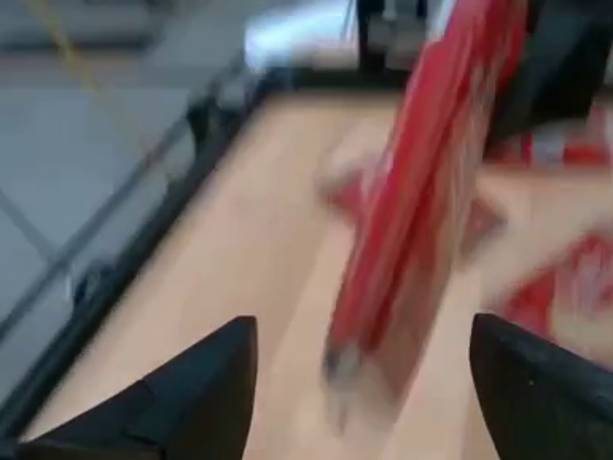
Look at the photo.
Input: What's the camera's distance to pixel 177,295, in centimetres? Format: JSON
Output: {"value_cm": 44.9}
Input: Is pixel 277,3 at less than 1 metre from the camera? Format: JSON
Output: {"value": false}
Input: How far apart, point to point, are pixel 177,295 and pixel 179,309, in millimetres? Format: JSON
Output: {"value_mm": 18}
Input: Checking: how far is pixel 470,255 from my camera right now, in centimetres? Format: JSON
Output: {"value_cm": 42.2}
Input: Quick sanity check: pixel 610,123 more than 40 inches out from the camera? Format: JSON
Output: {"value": false}
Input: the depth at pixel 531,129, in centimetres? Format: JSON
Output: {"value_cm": 23.5}
